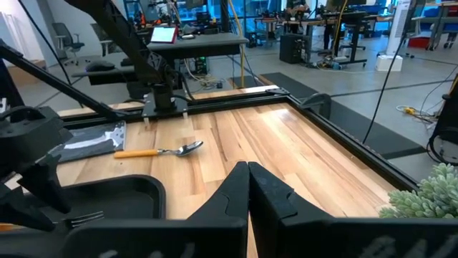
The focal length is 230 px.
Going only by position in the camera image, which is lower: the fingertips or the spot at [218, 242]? the spot at [218, 242]
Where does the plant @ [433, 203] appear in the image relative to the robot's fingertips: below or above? below
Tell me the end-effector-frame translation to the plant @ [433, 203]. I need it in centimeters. 16.1 cm right, then 6.7 cm down, then 6.1 cm forward
